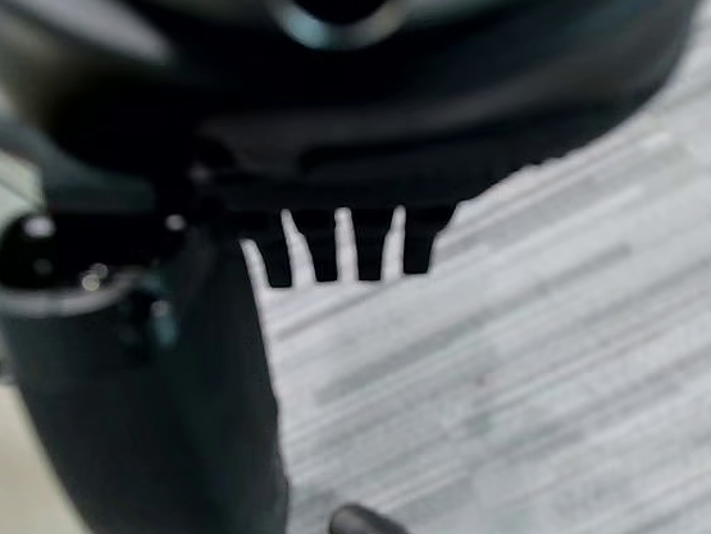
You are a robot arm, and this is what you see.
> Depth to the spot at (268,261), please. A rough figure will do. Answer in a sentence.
The spot at (268,261) sits 13 cm from the camera.
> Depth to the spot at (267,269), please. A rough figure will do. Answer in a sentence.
The spot at (267,269) sits 13 cm from the camera.
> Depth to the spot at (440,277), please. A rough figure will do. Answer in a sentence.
The spot at (440,277) sits 64 cm from the camera.
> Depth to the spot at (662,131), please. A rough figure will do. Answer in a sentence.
The spot at (662,131) sits 66 cm from the camera.
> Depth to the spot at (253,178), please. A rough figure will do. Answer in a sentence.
The spot at (253,178) sits 6 cm from the camera.
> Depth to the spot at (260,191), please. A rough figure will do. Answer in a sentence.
The spot at (260,191) sits 7 cm from the camera.
